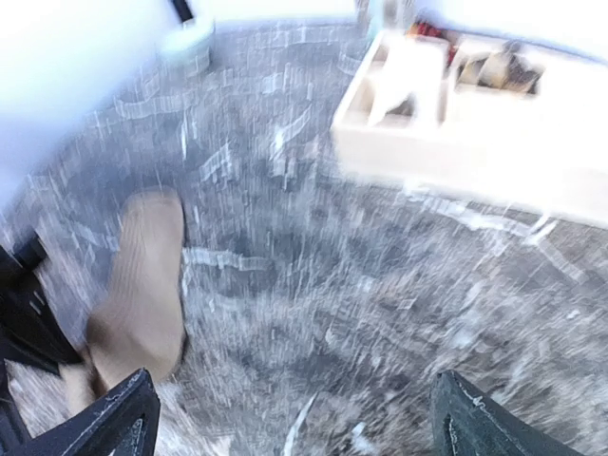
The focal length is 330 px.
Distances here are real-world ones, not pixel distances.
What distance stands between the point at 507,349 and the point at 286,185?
203 millimetres

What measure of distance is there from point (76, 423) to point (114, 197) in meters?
0.325

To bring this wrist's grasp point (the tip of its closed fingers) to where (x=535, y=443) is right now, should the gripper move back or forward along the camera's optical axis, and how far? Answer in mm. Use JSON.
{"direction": "back", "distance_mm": 46}

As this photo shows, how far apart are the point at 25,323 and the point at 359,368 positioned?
0.216 meters

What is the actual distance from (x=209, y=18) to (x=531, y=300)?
2.724 feet

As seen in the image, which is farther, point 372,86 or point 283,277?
point 372,86

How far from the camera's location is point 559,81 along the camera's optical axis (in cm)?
22.4

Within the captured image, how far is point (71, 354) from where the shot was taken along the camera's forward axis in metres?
0.193

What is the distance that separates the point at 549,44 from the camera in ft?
1.122

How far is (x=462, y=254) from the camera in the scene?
0.192 m

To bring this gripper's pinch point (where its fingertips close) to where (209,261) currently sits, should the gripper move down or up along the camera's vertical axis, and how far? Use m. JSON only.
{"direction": "up", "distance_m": 0.027}

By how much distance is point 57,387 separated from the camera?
202mm

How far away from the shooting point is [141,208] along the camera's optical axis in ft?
0.994

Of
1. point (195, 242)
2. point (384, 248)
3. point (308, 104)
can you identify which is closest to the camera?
point (384, 248)

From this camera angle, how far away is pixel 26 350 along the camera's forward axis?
6.18 inches

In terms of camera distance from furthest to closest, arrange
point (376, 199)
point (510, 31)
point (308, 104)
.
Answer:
point (510, 31), point (308, 104), point (376, 199)

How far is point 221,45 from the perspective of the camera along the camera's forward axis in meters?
0.548

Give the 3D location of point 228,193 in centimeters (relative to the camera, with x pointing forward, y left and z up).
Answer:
(28.0, 5.9, 3.1)

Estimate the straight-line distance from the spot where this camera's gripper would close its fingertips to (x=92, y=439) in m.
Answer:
0.062

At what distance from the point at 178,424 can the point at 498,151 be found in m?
0.263

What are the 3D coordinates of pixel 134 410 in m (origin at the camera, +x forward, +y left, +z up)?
(0.078, 0.048, -0.054)

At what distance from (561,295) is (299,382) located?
172mm

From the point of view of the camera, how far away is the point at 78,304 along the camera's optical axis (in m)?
0.249

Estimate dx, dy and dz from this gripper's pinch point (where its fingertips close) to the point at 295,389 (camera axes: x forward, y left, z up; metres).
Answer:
(0.076, 0.000, -0.040)

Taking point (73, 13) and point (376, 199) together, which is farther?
point (73, 13)

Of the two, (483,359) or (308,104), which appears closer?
(483,359)

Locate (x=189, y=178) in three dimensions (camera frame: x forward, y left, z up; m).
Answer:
(0.309, 0.105, 0.050)
